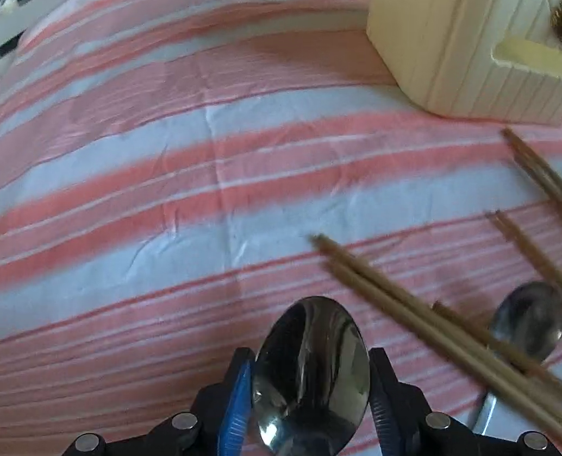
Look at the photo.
Operator: Does the spot at pixel column 330, row 368 appear closer to the camera than the white ribbed utensil holder at column 474, row 21 in this picture? Write 1 for yes and 0 for no.
Robot: 1
Operator: hey which is further back, the spot at pixel column 442, row 187 or the spot at pixel column 324, row 377
Robot: The spot at pixel column 442, row 187.
Operator: What is the distance between the camera and the spot at pixel column 353, row 151?
Robot: Roughly 6.6 inches.
Operator: From where the camera sits, does the spot at pixel column 529, row 150 lie nearer than the steel spoon at column 311, row 401? Write 1 for yes and 0 for no.
Robot: 0
Operator: How far away does the spot at pixel column 393, row 213 sit from the point where this was shot?
Robot: Roughly 5.8 inches.
Operator: depth from camera for the spot at pixel column 67, row 246
Robot: Roughly 5.9 inches.
Operator: Distance from the white ribbed utensil holder at column 474, row 21 to the steel spoon at column 311, row 401?
Robot: Roughly 7.1 inches.
